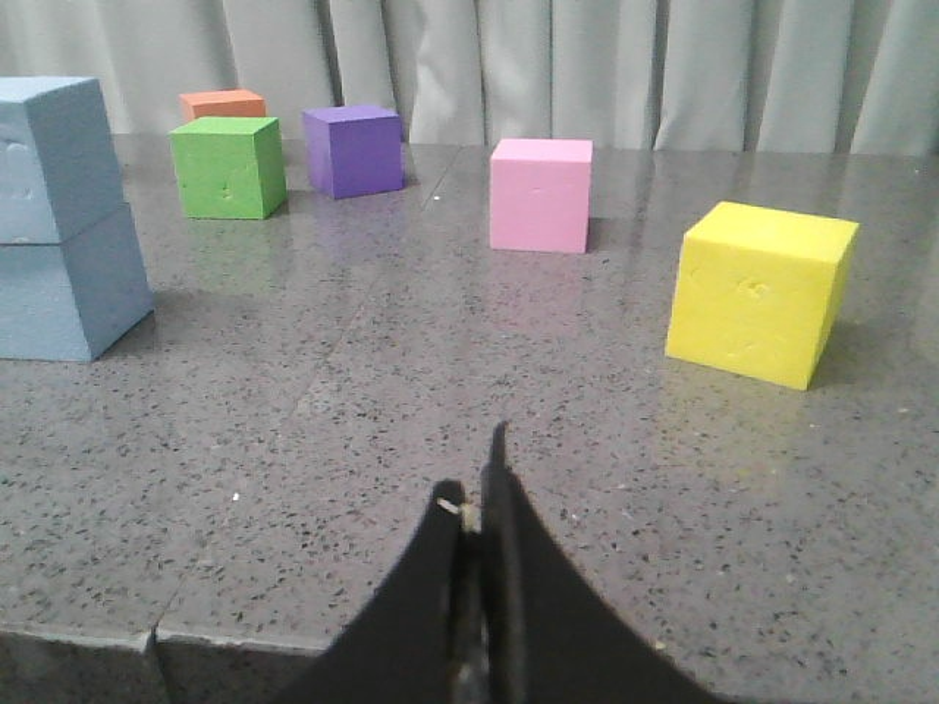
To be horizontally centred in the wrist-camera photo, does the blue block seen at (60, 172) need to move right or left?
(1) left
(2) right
(2)
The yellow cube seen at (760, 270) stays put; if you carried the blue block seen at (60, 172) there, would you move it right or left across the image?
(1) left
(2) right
(2)
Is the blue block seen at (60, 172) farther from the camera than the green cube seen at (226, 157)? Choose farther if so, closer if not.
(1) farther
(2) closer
(2)
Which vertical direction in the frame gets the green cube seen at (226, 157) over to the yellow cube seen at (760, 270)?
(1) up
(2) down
(2)
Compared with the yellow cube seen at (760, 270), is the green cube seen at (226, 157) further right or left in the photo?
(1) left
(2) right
(1)
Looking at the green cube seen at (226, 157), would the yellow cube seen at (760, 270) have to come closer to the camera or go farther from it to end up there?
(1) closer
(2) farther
(2)
